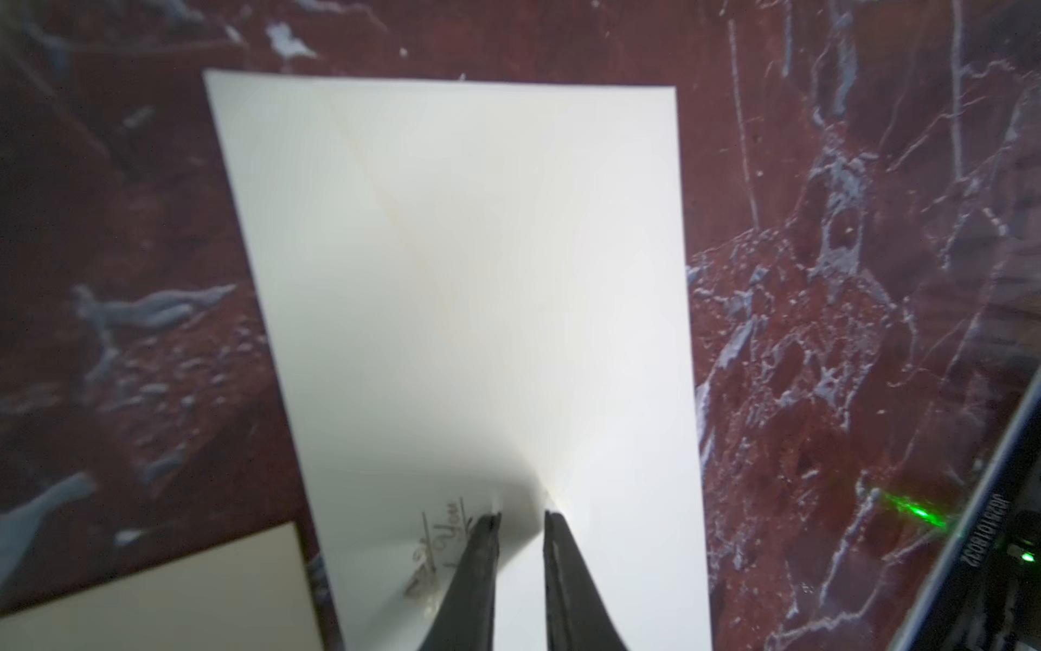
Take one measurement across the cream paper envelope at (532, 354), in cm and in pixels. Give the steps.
Real size ≈ 11.3 cm
Endpoints: (278, 372), (689, 344)
Size in pixels = √((689 - 278)² + (372 - 344)²) = 412 px
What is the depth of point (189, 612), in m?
0.075
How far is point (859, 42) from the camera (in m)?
0.135
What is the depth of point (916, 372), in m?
0.174
